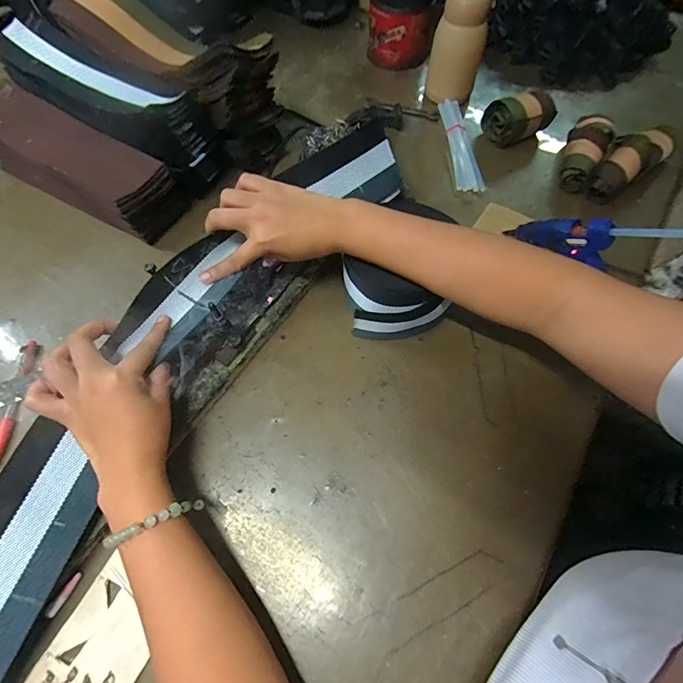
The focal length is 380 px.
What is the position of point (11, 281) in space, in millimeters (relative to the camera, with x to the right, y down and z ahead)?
(-411, -74, 478)

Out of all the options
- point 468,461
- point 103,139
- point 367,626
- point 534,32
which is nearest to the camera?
point 367,626

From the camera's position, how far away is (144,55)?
50.1 centimetres

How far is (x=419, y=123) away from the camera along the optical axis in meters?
0.591

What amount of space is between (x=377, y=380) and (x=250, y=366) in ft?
0.461

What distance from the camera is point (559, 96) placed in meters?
0.602

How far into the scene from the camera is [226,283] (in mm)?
382

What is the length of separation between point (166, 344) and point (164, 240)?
0.699ft

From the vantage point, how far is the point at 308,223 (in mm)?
357

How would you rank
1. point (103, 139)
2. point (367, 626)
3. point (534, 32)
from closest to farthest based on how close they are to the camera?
point (367, 626) → point (103, 139) → point (534, 32)

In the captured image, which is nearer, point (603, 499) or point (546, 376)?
point (603, 499)

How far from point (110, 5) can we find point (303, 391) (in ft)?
1.838

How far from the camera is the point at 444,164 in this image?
560 mm

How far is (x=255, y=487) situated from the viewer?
0.366m

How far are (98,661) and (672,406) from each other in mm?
458

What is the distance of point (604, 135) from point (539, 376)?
363mm

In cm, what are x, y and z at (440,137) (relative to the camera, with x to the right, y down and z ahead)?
(14.9, -30.7, 57.6)

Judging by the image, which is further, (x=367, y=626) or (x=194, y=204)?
(x=194, y=204)

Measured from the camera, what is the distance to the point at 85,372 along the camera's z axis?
30.5 cm

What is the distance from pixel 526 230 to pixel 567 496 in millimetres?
290

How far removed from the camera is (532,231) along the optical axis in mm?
442

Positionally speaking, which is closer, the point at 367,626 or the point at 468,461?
the point at 367,626

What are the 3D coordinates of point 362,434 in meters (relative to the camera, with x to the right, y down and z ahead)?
(0.021, 0.095, 0.388)
